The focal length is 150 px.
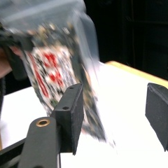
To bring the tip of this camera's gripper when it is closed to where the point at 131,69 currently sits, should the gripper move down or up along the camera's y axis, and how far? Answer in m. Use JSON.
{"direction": "up", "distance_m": 0.070}

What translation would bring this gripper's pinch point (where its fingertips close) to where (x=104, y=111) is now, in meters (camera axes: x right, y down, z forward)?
(0.005, 0.030, 0.089)

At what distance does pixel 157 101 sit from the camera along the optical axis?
82mm

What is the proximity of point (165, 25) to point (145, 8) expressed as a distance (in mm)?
371

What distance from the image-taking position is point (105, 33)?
1.544m

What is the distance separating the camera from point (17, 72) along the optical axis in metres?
0.331

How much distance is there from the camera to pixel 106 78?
614 mm

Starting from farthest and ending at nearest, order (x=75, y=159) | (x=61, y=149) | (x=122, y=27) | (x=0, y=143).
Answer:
(x=122, y=27)
(x=0, y=143)
(x=75, y=159)
(x=61, y=149)

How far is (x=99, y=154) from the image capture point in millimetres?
321

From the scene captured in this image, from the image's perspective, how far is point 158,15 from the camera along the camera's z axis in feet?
4.792

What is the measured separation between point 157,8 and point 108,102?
4.678ft

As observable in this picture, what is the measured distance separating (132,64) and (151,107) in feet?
5.610

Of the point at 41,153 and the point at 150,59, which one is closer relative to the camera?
the point at 41,153

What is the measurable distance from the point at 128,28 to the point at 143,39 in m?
0.236

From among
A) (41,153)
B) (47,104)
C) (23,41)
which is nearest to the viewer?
(41,153)

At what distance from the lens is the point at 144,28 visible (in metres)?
1.554

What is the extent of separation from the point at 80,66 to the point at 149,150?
25.0 centimetres

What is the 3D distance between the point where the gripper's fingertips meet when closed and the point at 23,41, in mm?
175

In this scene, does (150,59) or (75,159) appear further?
(150,59)

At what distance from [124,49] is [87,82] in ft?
4.959

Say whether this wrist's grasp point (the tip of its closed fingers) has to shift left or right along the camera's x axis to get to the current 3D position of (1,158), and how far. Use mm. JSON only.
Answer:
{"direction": "left", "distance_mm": 53}

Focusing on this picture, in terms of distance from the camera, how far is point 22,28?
23.0 centimetres

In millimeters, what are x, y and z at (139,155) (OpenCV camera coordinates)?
(115, 148, 301)

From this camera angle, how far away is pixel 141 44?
1.625 m

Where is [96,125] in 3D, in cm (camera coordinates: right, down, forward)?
(1.9, 5.9, 21.6)

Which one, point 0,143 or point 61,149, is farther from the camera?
point 0,143

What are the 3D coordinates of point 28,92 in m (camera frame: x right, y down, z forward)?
(-0.205, 0.033, 0.598)
